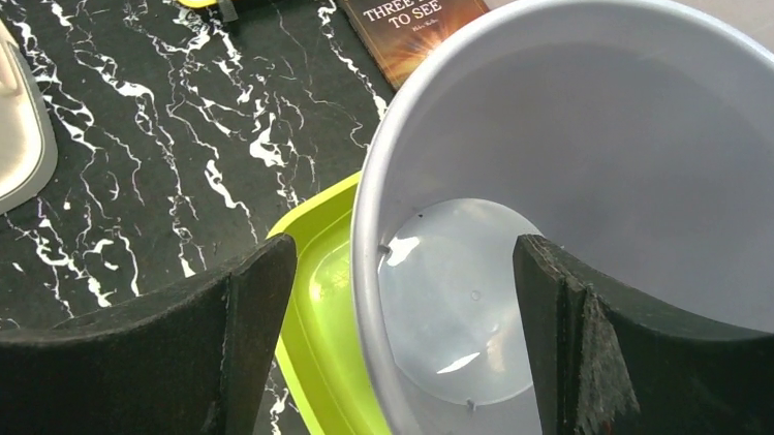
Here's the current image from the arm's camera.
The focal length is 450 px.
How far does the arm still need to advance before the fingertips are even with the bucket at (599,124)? Still 11.4 cm.
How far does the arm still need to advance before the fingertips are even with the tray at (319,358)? Still 5.4 cm.
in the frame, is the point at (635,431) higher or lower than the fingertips The point at (635,431) is lower in the frame.
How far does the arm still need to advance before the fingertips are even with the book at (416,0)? Still 41.0 cm.
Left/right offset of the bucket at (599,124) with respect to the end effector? 11.1 cm to the right, more or less.
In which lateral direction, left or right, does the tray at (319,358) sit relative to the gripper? Left, judging by the image.
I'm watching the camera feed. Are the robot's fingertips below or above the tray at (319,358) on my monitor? In the photo, the robot's fingertips are above the tray at (319,358).
